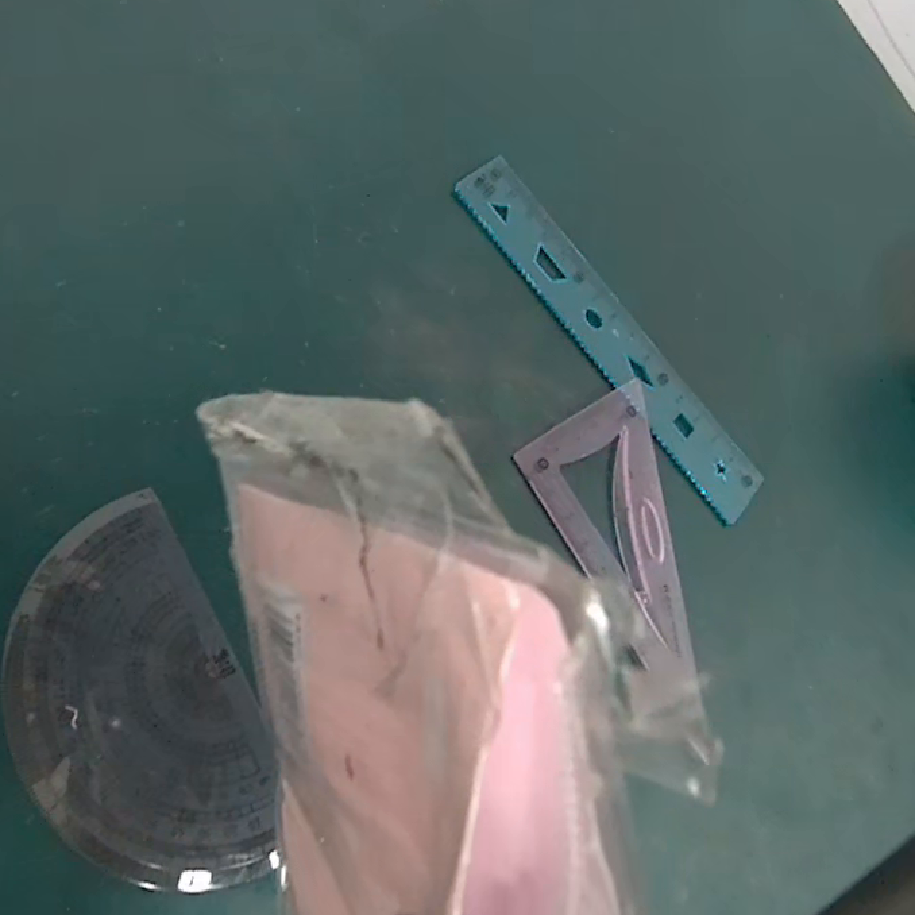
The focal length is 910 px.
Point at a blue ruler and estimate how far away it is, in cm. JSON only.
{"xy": [494, 195], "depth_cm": 34.6}
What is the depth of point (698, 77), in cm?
44.0
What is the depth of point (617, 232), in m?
0.37
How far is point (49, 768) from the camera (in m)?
0.21
